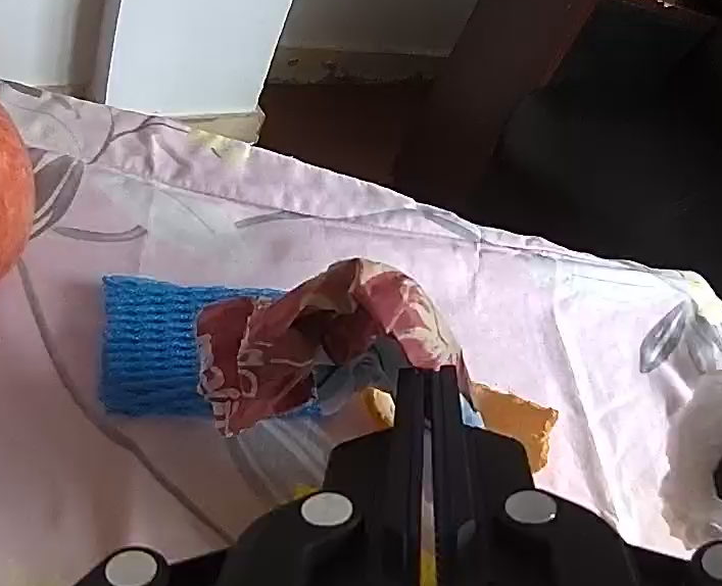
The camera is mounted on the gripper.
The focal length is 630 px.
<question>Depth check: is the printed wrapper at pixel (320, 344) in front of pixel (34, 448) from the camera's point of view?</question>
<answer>Yep.</answer>
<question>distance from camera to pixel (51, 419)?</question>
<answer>19.8 centimetres.</answer>
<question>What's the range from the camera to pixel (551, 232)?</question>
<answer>84.2 centimetres.</answer>
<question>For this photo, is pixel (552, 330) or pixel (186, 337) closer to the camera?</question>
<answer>Pixel (186, 337).</answer>
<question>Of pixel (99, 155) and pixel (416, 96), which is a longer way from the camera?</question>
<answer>Pixel (416, 96).</answer>
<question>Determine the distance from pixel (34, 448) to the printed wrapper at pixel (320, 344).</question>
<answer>12.0 centimetres.</answer>
